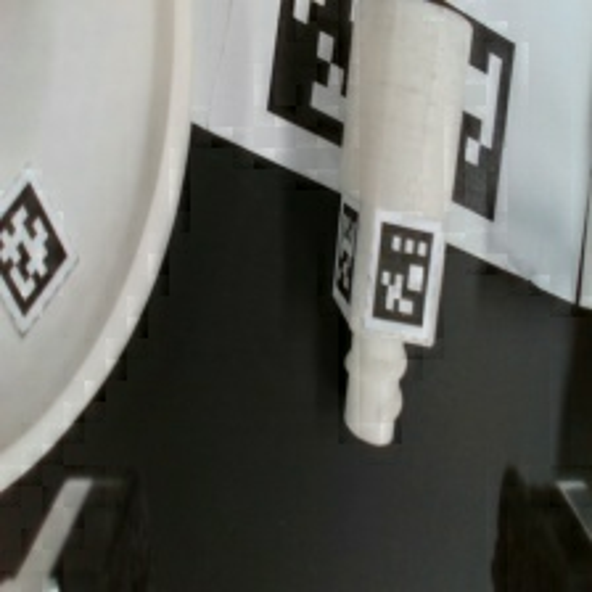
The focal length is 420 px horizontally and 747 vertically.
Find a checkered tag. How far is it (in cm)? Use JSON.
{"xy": [408, 255], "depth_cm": 15.0}
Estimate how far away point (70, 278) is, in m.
0.159
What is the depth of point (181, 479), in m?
0.170
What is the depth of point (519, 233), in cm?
19.9
